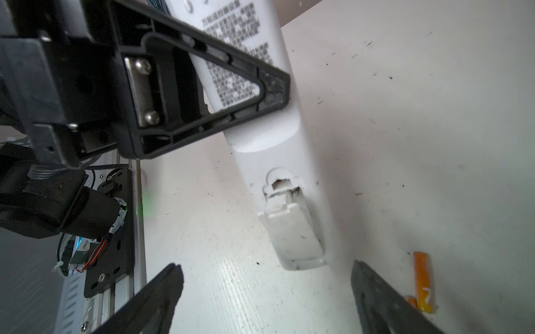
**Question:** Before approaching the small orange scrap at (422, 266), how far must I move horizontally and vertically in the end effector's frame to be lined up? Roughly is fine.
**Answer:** In the gripper's own frame, pointing the fingers straight at the small orange scrap at (422, 266) calls for a shift of 14 cm to the right and 6 cm down.

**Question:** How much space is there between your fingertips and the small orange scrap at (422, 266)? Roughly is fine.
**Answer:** Measured at the fingertips, my distance to the small orange scrap at (422, 266) is 16 cm.

